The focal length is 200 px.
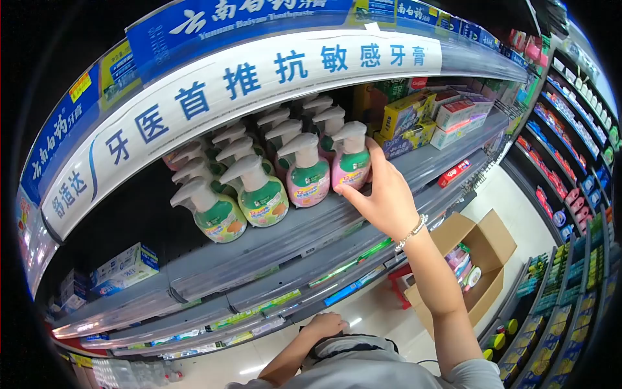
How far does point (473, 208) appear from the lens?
5.380 feet

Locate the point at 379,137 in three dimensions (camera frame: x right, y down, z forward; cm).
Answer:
(9.4, -9.7, 31.1)

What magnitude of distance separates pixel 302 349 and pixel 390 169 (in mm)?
435

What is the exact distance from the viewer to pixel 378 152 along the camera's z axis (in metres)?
0.255

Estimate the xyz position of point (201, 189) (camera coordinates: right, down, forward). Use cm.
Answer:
(-12.7, -0.7, 18.3)

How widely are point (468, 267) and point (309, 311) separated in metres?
1.052

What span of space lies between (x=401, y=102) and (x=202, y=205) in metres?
0.314

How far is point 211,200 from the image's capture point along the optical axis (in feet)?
0.658

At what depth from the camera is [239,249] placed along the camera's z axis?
10.28 inches

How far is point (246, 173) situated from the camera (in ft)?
0.634

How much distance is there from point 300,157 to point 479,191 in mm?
2328

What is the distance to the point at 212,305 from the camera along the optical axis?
16.17 inches

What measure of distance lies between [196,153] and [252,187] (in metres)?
0.100

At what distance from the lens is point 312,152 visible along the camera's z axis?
0.735ft

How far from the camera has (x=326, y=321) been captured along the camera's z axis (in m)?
0.448

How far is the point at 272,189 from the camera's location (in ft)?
0.757

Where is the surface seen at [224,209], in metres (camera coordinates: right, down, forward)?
(-0.117, 0.016, 0.218)
